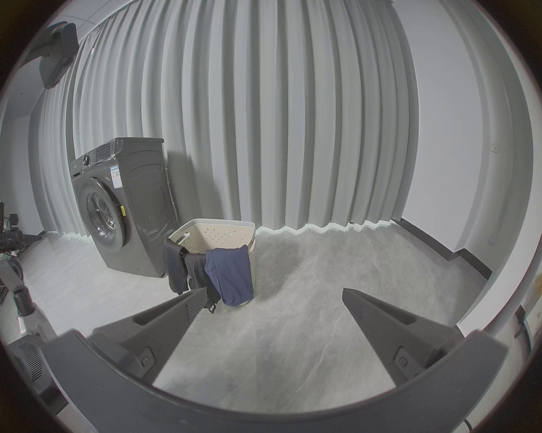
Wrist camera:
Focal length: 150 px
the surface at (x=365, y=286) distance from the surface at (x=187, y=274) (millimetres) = 933
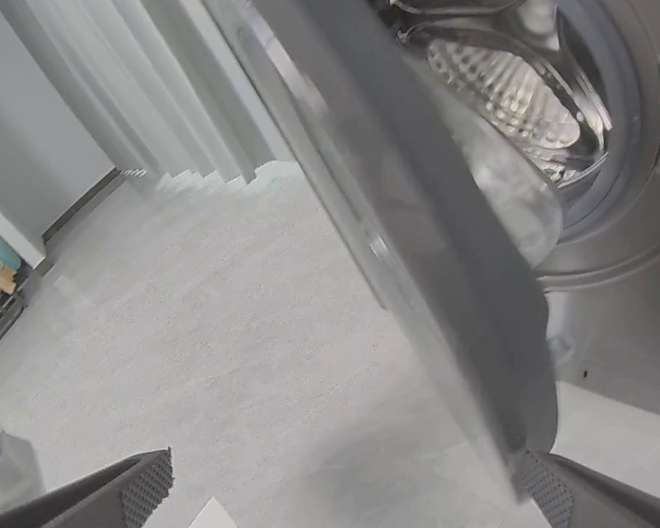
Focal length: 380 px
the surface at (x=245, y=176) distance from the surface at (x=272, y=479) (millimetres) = 1183
